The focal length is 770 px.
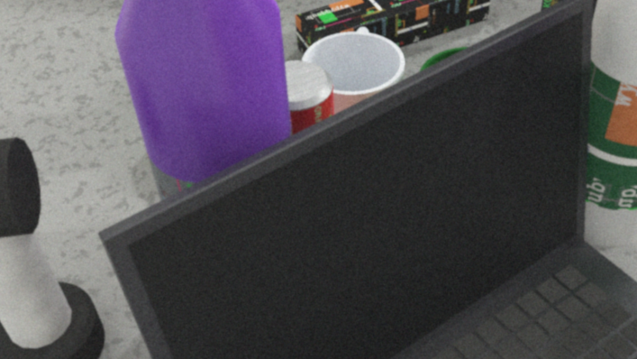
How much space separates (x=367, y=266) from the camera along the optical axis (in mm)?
448

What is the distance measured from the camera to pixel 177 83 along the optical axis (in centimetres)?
37.8

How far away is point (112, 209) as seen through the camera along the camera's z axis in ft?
2.070

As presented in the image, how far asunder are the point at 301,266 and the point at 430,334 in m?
0.138

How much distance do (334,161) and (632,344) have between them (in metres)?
0.253

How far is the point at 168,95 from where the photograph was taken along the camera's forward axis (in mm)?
385

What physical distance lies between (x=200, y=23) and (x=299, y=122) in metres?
0.159

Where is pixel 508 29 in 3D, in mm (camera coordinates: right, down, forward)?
(109, -86, 439)

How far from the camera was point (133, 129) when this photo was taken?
0.700 metres

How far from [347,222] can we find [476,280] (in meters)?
0.136

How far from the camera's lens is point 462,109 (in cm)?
43.7

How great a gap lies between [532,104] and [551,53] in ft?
0.105

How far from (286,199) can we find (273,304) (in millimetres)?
64

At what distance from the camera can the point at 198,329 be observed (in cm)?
39.5

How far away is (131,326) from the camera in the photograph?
0.549 m

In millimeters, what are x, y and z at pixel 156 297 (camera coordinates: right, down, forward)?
(-79, 57, 371)

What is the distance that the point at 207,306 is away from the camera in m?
0.392

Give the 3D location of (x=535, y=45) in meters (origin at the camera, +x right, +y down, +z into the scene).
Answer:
(0.127, -0.078, 0.449)
